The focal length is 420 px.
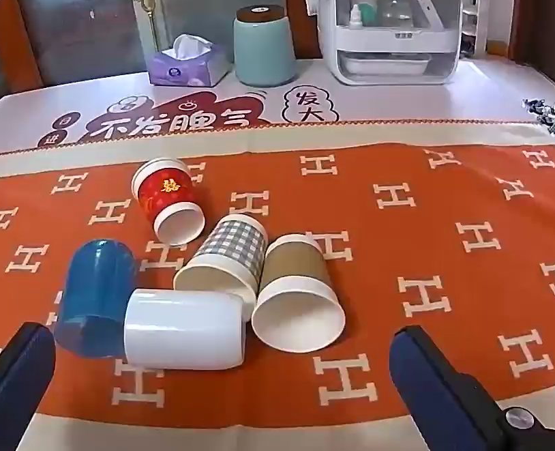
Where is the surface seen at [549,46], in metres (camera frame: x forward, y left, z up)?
(2.637, -2.257, 1.395)

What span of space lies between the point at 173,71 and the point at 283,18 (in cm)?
24.0

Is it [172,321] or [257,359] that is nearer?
[172,321]

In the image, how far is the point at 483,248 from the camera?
434mm

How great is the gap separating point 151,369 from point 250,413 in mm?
99

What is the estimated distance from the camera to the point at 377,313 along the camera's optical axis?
0.381m

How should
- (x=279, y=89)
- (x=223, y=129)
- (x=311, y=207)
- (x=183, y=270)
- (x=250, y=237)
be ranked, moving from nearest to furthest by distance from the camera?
(x=183, y=270), (x=250, y=237), (x=311, y=207), (x=223, y=129), (x=279, y=89)

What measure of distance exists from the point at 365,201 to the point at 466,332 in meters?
0.205

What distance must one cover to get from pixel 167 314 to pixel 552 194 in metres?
0.520

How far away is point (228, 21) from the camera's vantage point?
86.2 centimetres

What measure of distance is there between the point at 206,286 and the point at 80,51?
797mm

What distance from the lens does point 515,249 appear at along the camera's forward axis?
42.8 centimetres

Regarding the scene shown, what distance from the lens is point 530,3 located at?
104.48 inches

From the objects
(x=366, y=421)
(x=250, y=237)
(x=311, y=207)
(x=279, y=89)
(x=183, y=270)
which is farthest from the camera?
(x=279, y=89)

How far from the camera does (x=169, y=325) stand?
0.314 meters

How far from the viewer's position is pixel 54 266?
43.6 centimetres

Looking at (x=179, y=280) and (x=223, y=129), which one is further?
(x=223, y=129)

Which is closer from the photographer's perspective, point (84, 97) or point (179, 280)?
point (179, 280)

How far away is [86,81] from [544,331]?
98.9cm

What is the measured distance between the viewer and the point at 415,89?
0.738 m

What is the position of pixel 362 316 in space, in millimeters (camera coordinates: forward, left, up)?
(380, -81, -85)

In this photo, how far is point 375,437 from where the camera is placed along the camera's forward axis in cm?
29.3

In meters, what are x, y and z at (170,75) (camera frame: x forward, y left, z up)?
(0.772, 0.206, 0.298)
